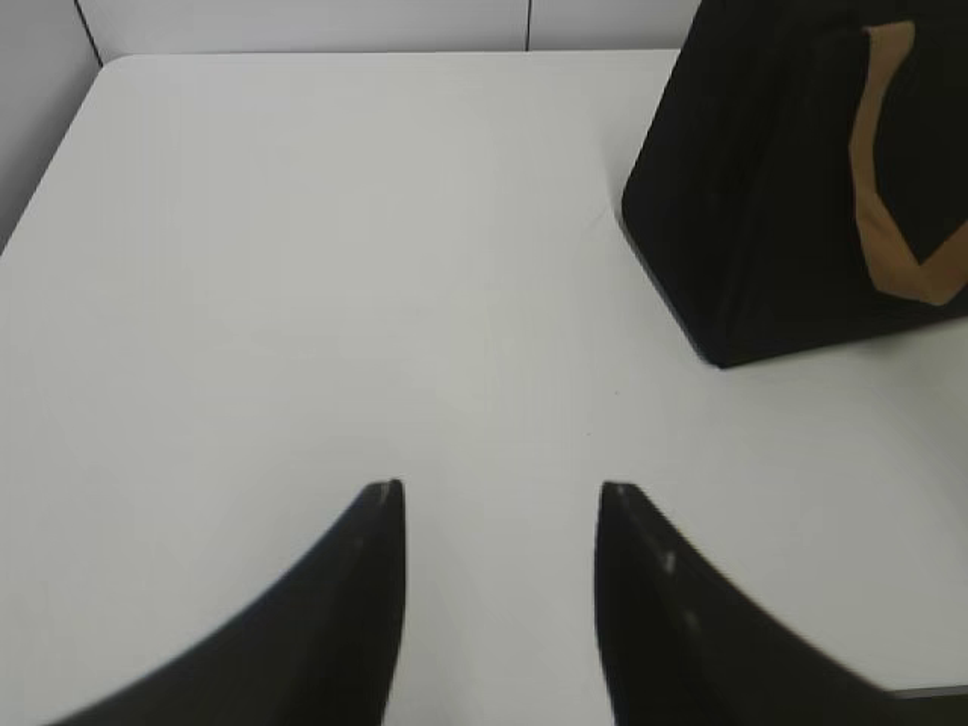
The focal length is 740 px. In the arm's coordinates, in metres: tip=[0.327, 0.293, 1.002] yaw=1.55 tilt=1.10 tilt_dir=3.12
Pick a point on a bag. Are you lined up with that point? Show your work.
Bag: pixel (787, 182)
Where the gripper would land if lowered vertically: below the image
Error right in the image ≈ 0.147 m
Error up in the image ≈ 0.256 m
Image right, in the arm's axes = (cos(yaw), sin(yaw)) = (cos(1.55), sin(1.55)) = (0.021, 1.000)
Image up, in the arm's axes = (-sin(yaw), cos(yaw)) = (-1.000, 0.021)
Move = error right × image right + error up × image up = 0.147 × (0.021, 1.000) + 0.256 × (-1.000, 0.021) = (-0.253, 0.152) m
New position = tip + move = (0.327, 0.293) + (-0.253, 0.152) = (0.074, 0.445) m
Distance to move = √((-0.253)² + 0.152²) = 0.295 m
Lined up (within 0.02 m)? 0.295 ≥ 0.02, so no
